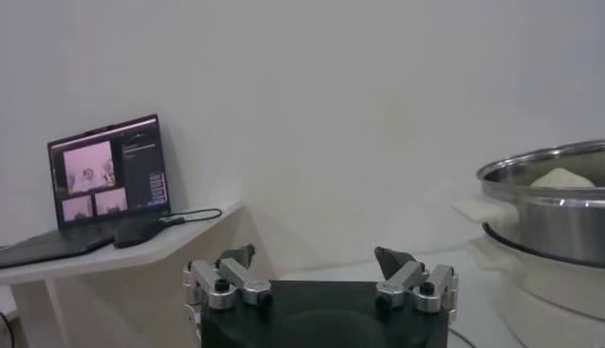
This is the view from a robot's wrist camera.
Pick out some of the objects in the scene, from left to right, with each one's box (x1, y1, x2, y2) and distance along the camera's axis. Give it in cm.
1. black laptop: [0, 115, 170, 269]; 82.8 cm
2. silver steamer pot: [476, 140, 605, 268]; 29.0 cm

